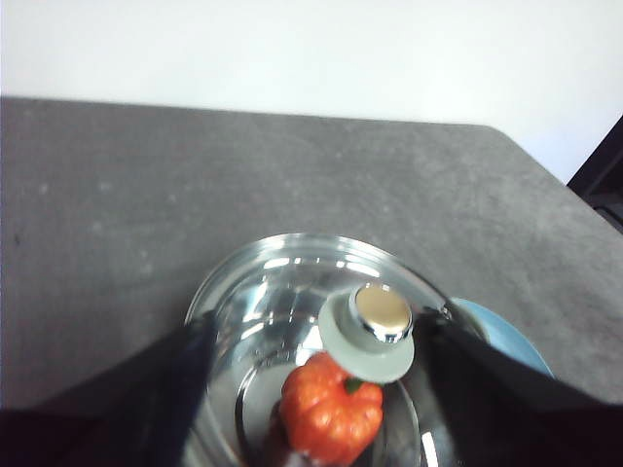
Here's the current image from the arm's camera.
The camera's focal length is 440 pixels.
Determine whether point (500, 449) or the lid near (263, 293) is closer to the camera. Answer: point (500, 449)
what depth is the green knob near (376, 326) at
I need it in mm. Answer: 269 millimetres
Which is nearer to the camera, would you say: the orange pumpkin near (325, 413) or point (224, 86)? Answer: the orange pumpkin near (325, 413)
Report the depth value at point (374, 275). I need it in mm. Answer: 406 millimetres
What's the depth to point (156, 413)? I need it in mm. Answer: 92 millimetres
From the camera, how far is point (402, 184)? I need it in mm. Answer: 788 millimetres
